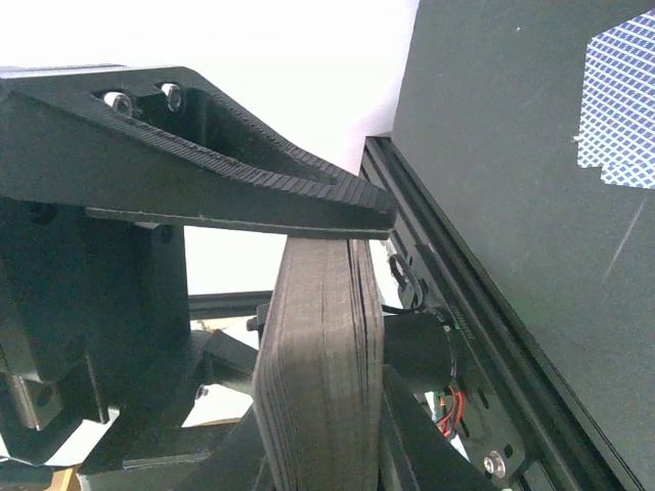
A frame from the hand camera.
Prompt: Find the real distance, not the image one, between the point at column 287, row 391 and the point at column 527, row 281. No need to be exact.
Response: 227 millimetres.

Prompt: Give me the depth of the point at column 328, row 77. No need to be exact.
Response: 477 millimetres.

Prompt: Quick one: the point at column 287, row 391 or the point at column 396, row 175, which is farther out from the camera?
Response: The point at column 396, row 175.

Prompt: Estimate depth: the point at column 527, row 281. No need to be exact.
Response: 244 millimetres.

Prompt: Out of the point at column 405, row 115 and the point at column 251, row 419, which one is the farther away?
Response: The point at column 405, row 115.

Prompt: Find the distance between the point at column 281, row 313 and the camera. No need to be exact.
Response: 64 millimetres.

